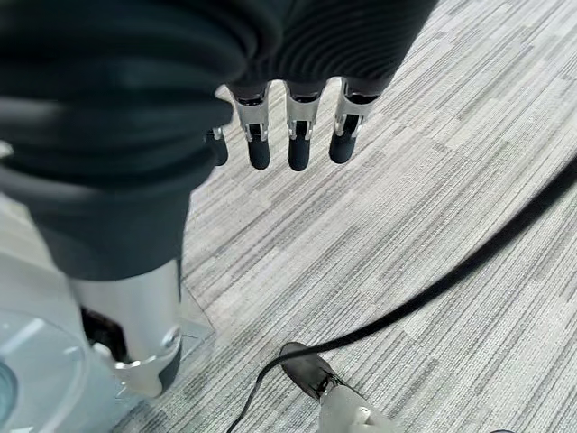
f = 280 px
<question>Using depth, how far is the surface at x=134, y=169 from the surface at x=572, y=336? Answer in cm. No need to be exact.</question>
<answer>Roughly 81 centimeters</answer>
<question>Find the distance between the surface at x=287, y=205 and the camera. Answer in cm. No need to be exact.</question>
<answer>Roughly 75 centimeters</answer>
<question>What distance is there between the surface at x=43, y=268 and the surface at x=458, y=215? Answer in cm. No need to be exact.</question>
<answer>Roughly 77 centimeters</answer>
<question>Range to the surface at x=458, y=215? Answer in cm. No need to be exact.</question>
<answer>Roughly 67 centimeters</answer>
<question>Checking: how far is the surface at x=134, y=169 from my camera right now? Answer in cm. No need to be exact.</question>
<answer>Roughly 6 centimeters</answer>
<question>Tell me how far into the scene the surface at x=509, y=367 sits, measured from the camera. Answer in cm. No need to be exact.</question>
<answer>Roughly 54 centimeters</answer>
